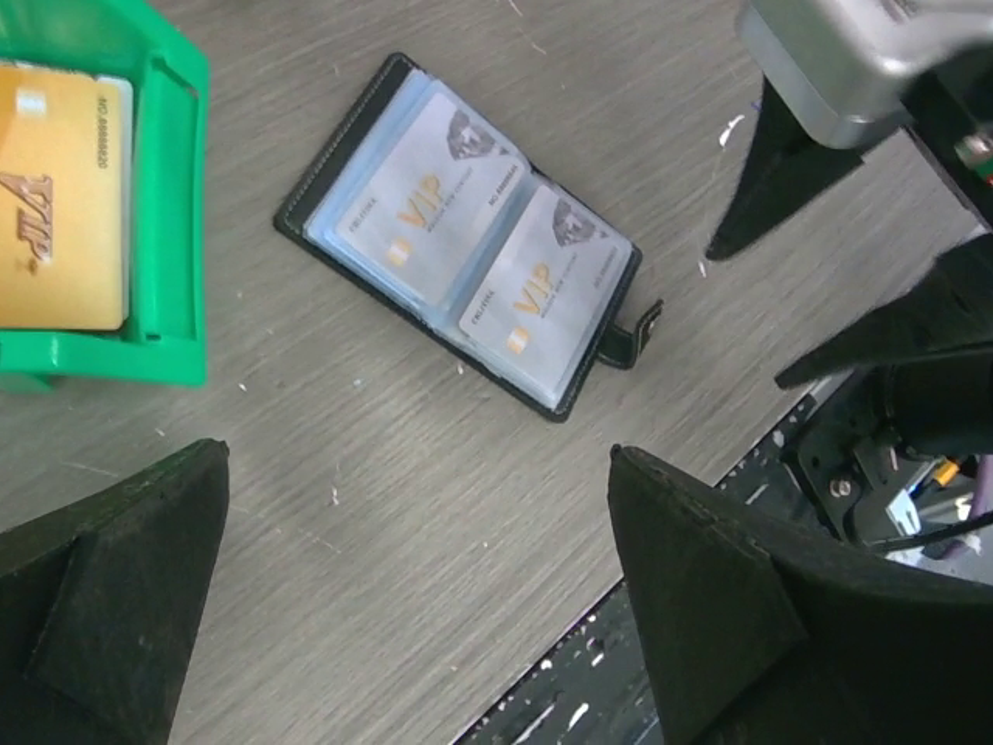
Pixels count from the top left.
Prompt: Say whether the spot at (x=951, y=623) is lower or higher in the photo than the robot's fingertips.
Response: The spot at (x=951, y=623) is lower in the photo.

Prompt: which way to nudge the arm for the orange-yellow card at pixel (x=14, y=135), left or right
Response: I'd say left.

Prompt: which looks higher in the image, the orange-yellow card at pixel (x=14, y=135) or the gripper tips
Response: In the image, the orange-yellow card at pixel (x=14, y=135) appears higher than the gripper tips.

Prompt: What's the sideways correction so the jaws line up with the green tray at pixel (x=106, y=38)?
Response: From here, 101 millimetres left.

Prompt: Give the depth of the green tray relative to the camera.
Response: 214 millimetres, roughly.

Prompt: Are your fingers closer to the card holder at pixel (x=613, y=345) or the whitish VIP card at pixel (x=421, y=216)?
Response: That would be the whitish VIP card.

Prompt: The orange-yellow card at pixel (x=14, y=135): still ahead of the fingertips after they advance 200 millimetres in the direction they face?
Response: no

